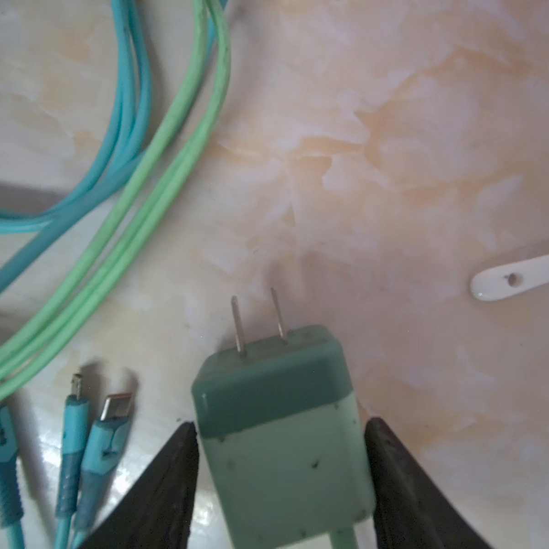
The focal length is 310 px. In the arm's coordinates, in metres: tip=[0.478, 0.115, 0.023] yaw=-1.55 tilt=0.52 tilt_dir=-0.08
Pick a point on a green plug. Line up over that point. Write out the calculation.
Green plug: at (272, 390)
Spot straight below the gripper: (276, 436)
Error right in the picture ≈ -0.002 m
Error up in the picture ≈ 0.020 m
Picture right, in the arm's axes = (cos(yaw), sin(yaw)) = (cos(-1.55), sin(-1.55)) = (0.021, -1.000)
Picture up, in the arm's axes = (-sin(yaw), cos(yaw)) = (1.000, 0.021)
Move = error right × picture right + error up × picture up = -0.002 × (0.021, -1.000) + 0.020 × (1.000, 0.021) = (0.020, 0.002) m
Goal = tip + move = (0.478, 0.115) + (0.020, 0.002) = (0.498, 0.117) m
Distance to move = √(0.020² + 0.002²) = 0.02010 m
Already lined up (within 0.02 m)? 0.02010 ≥ 0.02, so no
